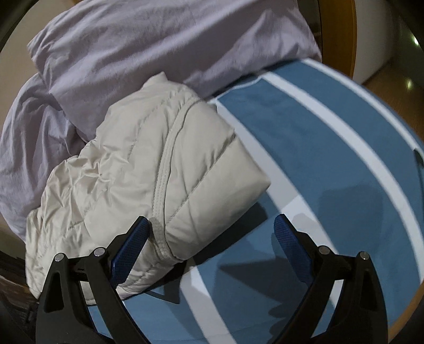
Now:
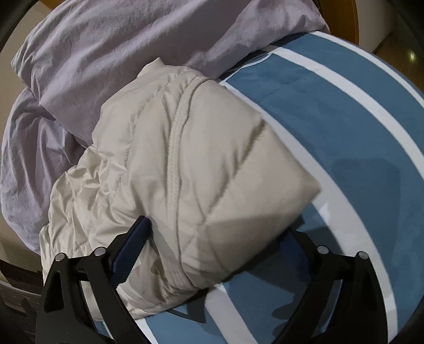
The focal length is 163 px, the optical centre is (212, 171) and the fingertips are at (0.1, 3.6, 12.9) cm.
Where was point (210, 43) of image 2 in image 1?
[209, 64]
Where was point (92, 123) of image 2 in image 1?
[97, 119]
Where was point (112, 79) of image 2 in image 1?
[122, 84]
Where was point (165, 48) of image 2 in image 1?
[170, 64]
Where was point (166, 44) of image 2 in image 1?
[171, 61]
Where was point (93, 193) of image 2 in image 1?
[92, 180]
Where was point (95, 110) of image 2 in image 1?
[101, 109]
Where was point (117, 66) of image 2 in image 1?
[128, 73]
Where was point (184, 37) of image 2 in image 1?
[187, 56]
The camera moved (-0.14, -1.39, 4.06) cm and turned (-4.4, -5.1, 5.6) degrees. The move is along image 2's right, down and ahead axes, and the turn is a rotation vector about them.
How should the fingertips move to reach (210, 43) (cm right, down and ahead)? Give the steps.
In image 1: (209, 64)
Lens distortion: too large to triangulate
Depth ≈ 20.7 cm
Right of the camera ≈ -0.3 cm
Down from the camera ≈ -21.1 cm
From the fingertips = (right, down, depth) − fingertips = (-0.3, -21.1, 20.7) − (0.1, 3.6, 12.9) = (-0.4, -24.7, 7.8) cm
Between the fingers? no
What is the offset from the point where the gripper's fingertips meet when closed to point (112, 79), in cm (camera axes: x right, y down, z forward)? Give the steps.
In image 1: (122, 84)
Lens distortion: too large to triangulate
Depth ≈ 18.1 cm
Right of the camera ≈ -14.9 cm
Down from the camera ≈ -13.9 cm
From the fingertips = (right, down, depth) − fingertips = (-14.9, -13.9, 18.1) − (0.1, 3.6, 12.9) = (-15.0, -17.5, 5.2) cm
Between the fingers? no
